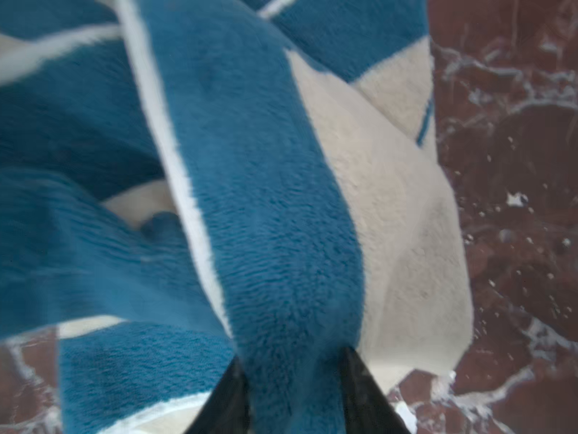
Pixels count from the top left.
the point at (x=251, y=293) z distance from camera:
0.075 m
the point at (x=255, y=364) depth:
0.074 m
camera depth of the point at (x=219, y=239):
0.075 m
